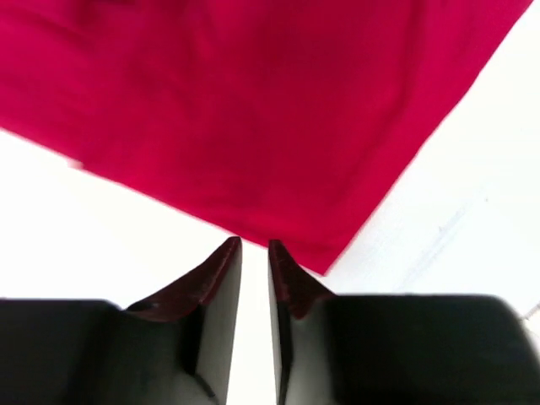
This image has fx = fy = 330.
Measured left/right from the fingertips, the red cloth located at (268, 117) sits 0.006 meters to the right.
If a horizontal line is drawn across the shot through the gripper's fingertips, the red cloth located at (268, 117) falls above it.
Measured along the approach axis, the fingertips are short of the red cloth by 0.078 meters.
